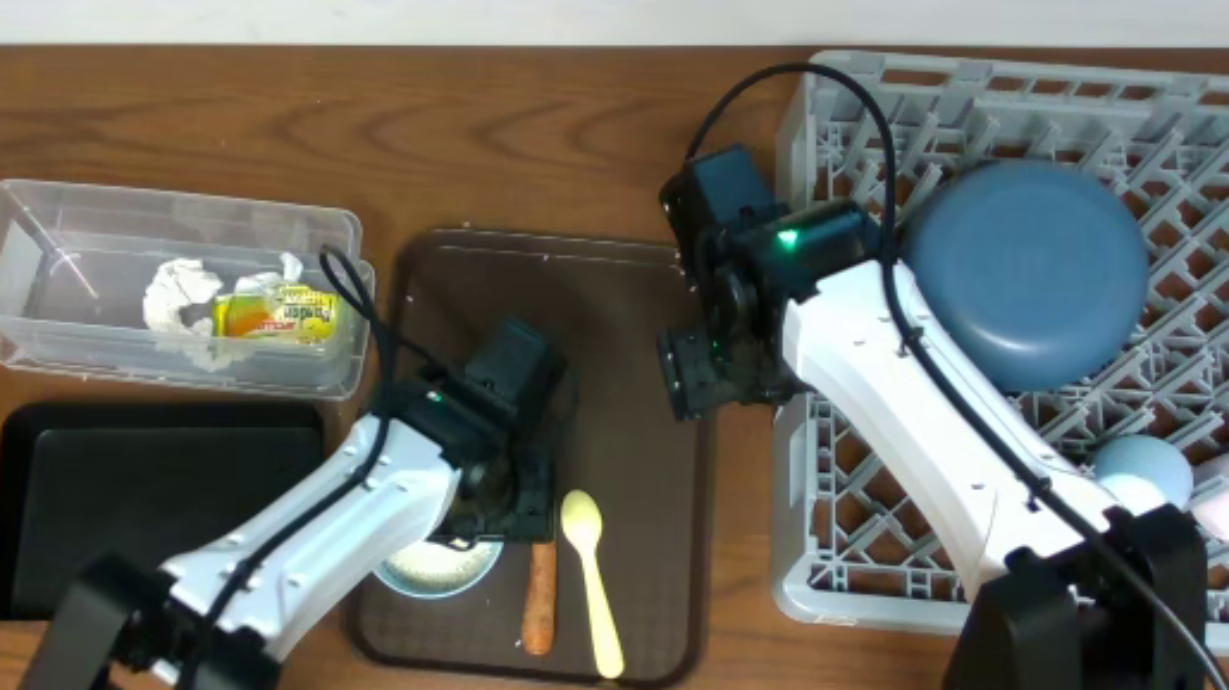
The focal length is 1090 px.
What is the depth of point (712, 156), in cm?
65.0
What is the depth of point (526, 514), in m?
0.78
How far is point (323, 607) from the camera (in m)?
0.53
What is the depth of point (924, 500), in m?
0.51
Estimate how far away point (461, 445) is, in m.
0.60
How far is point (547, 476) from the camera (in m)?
0.78
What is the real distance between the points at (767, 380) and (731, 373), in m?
0.02
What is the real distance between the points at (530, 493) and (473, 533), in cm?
5.0
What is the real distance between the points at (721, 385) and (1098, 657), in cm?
32.0
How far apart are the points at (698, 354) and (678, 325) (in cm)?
2.4
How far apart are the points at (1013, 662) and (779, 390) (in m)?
0.33
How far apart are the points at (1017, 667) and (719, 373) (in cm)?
34.0
